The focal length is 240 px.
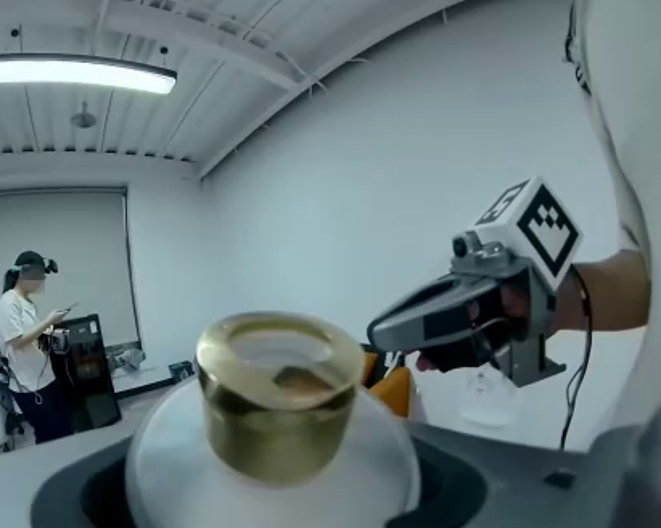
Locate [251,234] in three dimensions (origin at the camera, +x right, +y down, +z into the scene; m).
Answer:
(-0.876, -0.353, 2.657)

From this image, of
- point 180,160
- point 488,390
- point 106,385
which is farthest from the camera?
point 180,160

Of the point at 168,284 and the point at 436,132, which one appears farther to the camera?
the point at 168,284

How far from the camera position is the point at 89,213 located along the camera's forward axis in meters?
2.10

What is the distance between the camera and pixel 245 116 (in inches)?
91.65

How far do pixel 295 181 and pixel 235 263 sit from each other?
1.31 m

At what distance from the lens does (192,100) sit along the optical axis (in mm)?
1905

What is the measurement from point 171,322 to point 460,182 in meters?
3.29

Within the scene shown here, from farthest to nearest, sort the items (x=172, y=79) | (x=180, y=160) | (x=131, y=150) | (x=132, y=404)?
1. (x=180, y=160)
2. (x=131, y=150)
3. (x=132, y=404)
4. (x=172, y=79)

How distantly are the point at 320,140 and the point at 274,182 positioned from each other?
648 millimetres

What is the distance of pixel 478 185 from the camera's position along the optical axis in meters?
1.39

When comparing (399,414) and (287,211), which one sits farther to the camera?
(287,211)

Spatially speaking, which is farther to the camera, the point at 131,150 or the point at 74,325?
the point at 131,150

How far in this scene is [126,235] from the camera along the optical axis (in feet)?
8.06

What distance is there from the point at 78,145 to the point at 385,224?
10.965 ft

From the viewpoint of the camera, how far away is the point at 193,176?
3.11 m

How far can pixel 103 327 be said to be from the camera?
2.06 m

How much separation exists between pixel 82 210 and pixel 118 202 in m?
0.48

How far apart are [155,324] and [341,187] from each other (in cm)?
267.9

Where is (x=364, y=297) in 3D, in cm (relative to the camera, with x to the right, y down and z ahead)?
(25.9, 24.6, 186.3)

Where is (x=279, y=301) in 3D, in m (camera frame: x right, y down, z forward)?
(-0.518, 0.384, 2.416)

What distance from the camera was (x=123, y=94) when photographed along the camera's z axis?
4.807 ft

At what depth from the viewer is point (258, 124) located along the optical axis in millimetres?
2287
